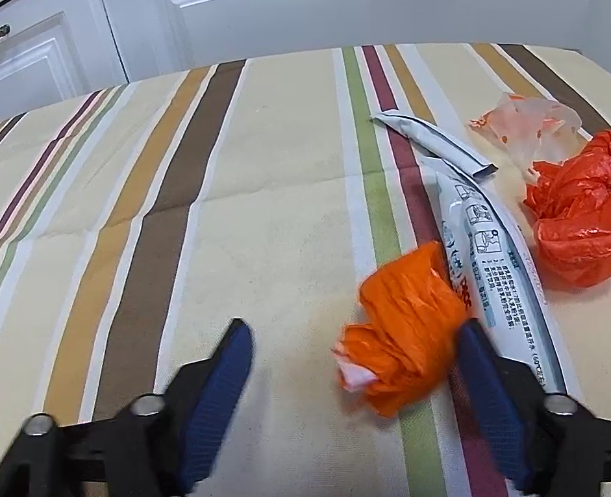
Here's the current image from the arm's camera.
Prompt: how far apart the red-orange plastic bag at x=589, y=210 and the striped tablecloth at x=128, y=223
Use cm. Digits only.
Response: 23.9

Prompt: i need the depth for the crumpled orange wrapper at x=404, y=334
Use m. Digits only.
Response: 0.113

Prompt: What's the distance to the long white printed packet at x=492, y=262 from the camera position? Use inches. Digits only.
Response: 5.3

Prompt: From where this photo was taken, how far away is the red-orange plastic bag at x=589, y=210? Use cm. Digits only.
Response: 13.2

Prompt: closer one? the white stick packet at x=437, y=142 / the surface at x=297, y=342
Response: surface at x=297, y=342

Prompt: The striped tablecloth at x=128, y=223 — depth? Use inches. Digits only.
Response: 8.8

